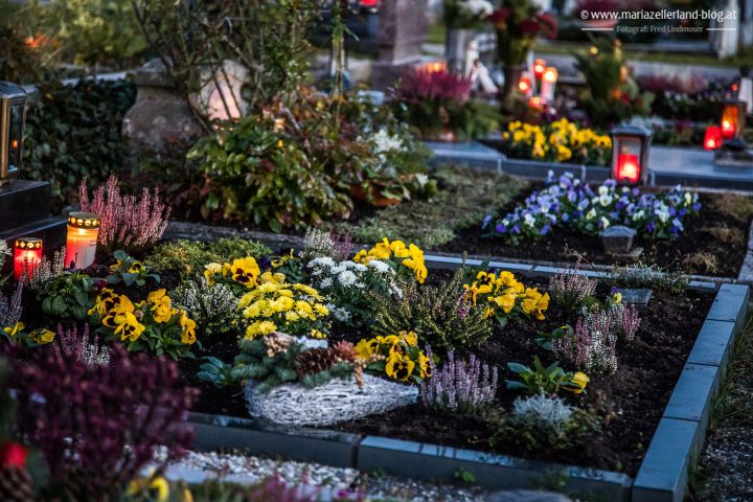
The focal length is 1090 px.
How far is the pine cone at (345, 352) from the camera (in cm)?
436.3
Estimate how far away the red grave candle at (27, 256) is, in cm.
585.5
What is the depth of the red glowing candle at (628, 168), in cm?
962.5
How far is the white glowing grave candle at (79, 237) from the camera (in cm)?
603.9
